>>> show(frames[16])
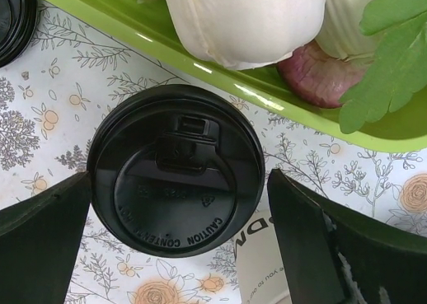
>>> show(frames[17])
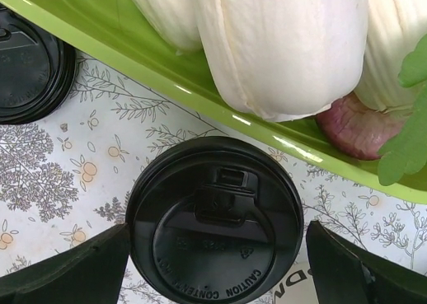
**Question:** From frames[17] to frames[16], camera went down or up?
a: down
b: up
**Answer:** a: down

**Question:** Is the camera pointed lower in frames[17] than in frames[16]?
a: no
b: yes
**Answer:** a: no

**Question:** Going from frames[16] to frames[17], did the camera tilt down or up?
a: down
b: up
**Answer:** b: up

